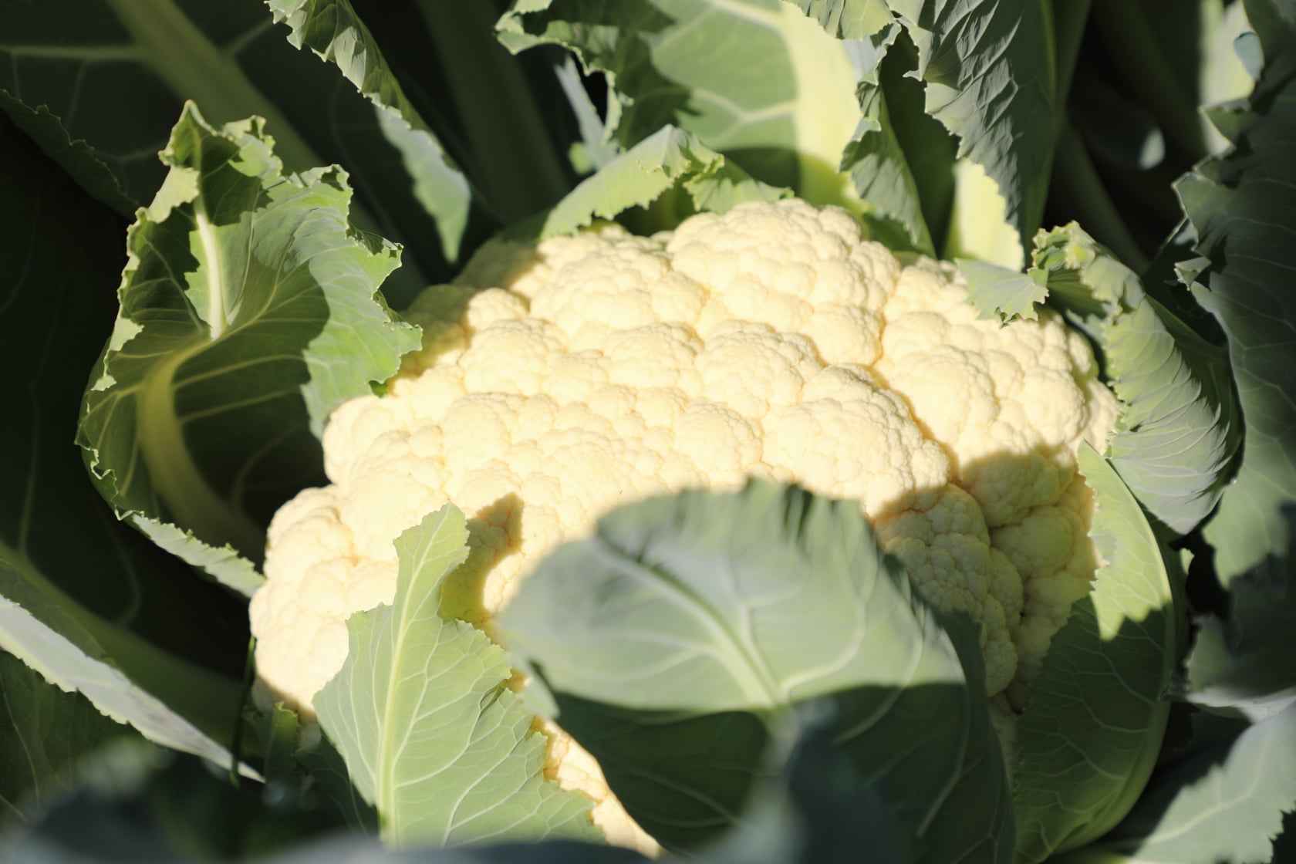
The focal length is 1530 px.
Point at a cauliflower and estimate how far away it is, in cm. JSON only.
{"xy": [712, 415], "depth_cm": 32.8}
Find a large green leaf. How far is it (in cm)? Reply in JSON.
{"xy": [234, 346], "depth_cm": 35.8}
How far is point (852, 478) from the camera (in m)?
0.323
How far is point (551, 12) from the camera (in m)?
0.370
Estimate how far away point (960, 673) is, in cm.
26.4
